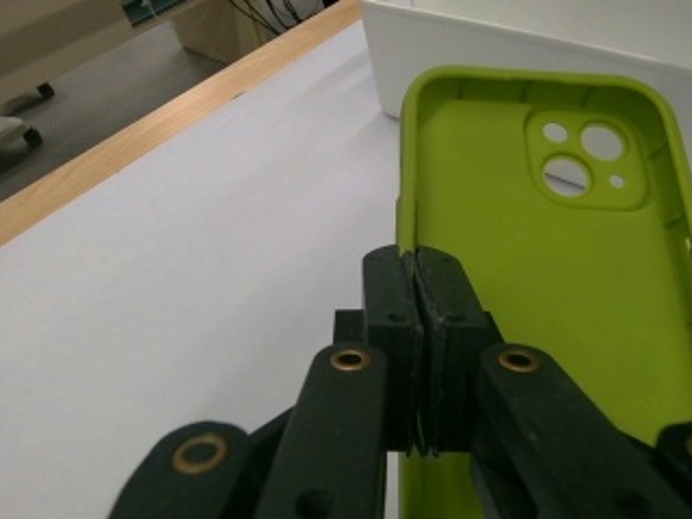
From where the camera is, is pixel (7, 141) the more distant one compared to pixel (195, 29)? Write 1 for yes and 0 for no. 0
Report the depth value at pixel (636, 156). Use centimeters. Round it. 12 cm
I'd like to know the distance between pixel (636, 156) and pixel (546, 321). Use centimeters. Round it. 6 cm
Which is nearer to the camera, would you say: pixel (546, 321) or pixel (158, 403)? pixel (546, 321)
Is it more than 3.5 cm from the camera to pixel (409, 470)? Write 1 for yes and 0 for no. 1
